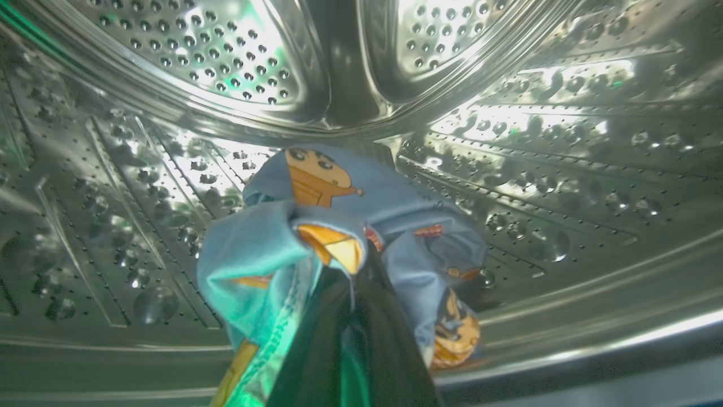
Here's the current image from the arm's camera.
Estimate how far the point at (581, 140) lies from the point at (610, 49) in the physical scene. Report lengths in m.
0.073 m
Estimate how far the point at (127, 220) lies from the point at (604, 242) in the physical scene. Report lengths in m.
0.341 m
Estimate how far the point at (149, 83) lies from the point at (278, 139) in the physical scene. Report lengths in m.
0.136 m
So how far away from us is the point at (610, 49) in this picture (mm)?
204 mm
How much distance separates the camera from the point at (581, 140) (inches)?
8.2 in
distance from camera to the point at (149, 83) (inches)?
10.7 in
